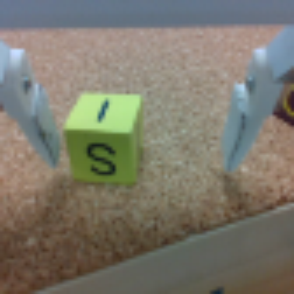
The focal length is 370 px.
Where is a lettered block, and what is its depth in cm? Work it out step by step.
Location: (103, 134)
Edge pixels: (103, 96), (103, 180)
Size in the image = 180 - 96 = 84 px
Actual size ≈ 4.4 cm
Depth = focal length · actual size / size in the image = 370 · 4.4 / 84 = 19.4 cm
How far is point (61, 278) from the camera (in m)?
0.156
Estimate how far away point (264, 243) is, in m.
0.200
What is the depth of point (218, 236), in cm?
17.9
